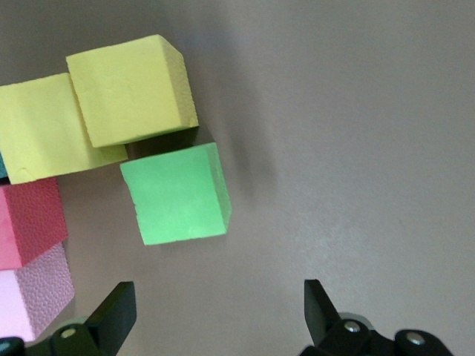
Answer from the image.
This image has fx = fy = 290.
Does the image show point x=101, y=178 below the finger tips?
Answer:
No.
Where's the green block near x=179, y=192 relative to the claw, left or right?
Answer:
That's left.
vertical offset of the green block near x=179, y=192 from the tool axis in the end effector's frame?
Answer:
Shift 0.047 m up.
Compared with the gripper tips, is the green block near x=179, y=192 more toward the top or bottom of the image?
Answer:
The green block near x=179, y=192 is nearer the top of the image than the gripper tips.
